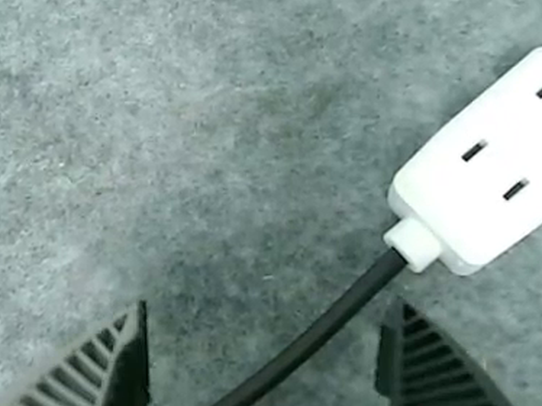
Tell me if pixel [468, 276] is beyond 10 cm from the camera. Yes
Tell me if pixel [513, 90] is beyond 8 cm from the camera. Yes
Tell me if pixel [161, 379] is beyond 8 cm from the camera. Yes
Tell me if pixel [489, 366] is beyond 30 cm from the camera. No
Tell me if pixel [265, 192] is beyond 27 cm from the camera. No
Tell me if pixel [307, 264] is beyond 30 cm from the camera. No
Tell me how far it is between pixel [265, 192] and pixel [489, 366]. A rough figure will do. 7 cm
